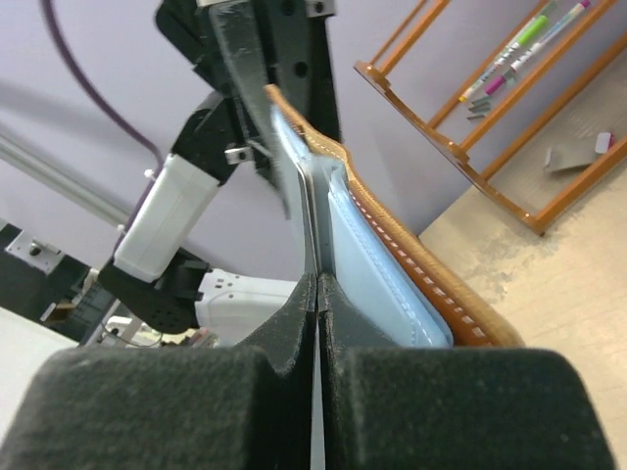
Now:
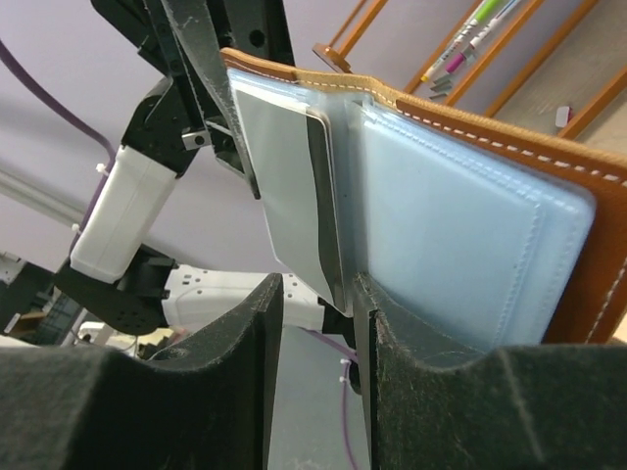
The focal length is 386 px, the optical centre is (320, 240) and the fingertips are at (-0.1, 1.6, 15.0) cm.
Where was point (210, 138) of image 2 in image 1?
[252, 155]
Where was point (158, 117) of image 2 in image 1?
[206, 128]
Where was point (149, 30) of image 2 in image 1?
[205, 50]
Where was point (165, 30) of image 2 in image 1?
[219, 58]
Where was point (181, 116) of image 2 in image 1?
[228, 129]
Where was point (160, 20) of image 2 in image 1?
[216, 48]
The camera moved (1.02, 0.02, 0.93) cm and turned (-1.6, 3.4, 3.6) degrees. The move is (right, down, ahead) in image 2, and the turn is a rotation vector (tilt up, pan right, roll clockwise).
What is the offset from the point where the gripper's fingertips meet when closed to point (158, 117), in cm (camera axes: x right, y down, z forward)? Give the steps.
In image 1: (206, 128)
Lens distortion: small, but the point shifts too little to triangulate reliably
Depth: about 30.1 cm
Right of the camera: about -12.8 cm
Down from the camera: about -9.7 cm
From the fingertips = (right, down, depth) - fingertips = (-12.8, -9.7, 30.1) - (-0.1, 1.6, 15.0) = (-12.7, -11.3, 15.1) cm
Would the fingertips close on that exact spot? no
